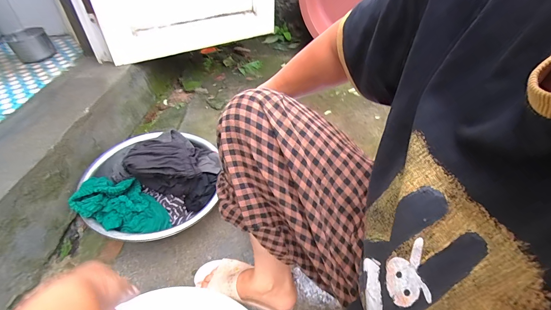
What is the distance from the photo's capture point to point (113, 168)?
85.3 cm

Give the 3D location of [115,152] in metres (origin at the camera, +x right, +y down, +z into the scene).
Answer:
(-0.483, -0.006, 0.853)

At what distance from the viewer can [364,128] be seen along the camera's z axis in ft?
3.936

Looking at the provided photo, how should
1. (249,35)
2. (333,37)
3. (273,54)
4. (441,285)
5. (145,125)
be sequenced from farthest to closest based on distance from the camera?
(273,54) > (249,35) > (145,125) > (333,37) > (441,285)

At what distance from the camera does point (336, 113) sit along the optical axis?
1.266m

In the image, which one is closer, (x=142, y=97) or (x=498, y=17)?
(x=498, y=17)

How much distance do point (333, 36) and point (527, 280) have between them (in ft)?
1.305

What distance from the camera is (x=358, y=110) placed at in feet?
4.223

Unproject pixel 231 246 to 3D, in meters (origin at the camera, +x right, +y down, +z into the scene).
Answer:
(-0.121, 0.251, 0.779)

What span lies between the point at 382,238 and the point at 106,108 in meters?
1.022

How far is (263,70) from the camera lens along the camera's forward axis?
1.552 meters

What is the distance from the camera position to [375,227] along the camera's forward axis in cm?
27.5

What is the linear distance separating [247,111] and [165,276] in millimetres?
546

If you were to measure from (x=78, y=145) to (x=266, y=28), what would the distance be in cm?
101.7

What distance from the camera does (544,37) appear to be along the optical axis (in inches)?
6.98

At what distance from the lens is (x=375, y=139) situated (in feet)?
3.733

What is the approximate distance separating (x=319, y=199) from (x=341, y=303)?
0.473 feet

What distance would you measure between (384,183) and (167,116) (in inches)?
45.13

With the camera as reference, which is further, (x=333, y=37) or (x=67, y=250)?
(x=67, y=250)

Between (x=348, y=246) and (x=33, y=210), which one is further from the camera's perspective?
(x=33, y=210)

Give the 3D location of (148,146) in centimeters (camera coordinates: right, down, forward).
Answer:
(-36.2, -2.5, 80.7)

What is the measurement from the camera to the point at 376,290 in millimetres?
245

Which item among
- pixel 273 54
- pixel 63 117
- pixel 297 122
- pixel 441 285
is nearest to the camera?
pixel 441 285
